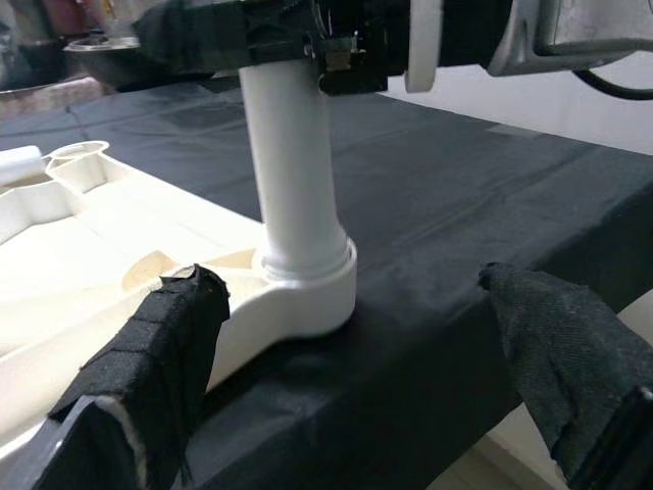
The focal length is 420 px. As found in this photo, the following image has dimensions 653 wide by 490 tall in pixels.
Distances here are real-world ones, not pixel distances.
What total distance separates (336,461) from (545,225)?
22.9 cm

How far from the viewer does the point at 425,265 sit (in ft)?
0.881

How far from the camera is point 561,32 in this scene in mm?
154

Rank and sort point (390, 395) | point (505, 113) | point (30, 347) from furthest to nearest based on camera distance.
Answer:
point (505, 113) > point (390, 395) > point (30, 347)

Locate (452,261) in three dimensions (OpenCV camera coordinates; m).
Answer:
(0.082, 0.011, 0.271)

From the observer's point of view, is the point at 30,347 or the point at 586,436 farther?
the point at 30,347

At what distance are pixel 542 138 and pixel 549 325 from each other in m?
0.485

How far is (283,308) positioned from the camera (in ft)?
0.672

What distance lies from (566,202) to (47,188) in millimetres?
438

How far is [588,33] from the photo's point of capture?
0.155 metres

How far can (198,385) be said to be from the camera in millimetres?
84

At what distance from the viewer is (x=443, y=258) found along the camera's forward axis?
0.274 metres

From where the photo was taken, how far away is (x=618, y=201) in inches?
13.33

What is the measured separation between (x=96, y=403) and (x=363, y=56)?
14.5cm

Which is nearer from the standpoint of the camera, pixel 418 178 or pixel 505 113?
pixel 418 178

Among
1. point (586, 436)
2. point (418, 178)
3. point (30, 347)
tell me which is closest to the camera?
point (586, 436)

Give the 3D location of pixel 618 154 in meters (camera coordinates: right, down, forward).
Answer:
(0.310, -0.097, 0.433)

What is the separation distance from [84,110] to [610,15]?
0.795m

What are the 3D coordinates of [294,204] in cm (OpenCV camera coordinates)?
(-1.6, -2.0, 19.8)

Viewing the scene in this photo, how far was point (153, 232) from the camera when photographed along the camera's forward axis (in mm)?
289

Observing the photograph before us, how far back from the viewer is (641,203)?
1.102 feet

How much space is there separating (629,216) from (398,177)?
0.634 feet

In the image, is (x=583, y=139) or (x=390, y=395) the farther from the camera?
(x=583, y=139)
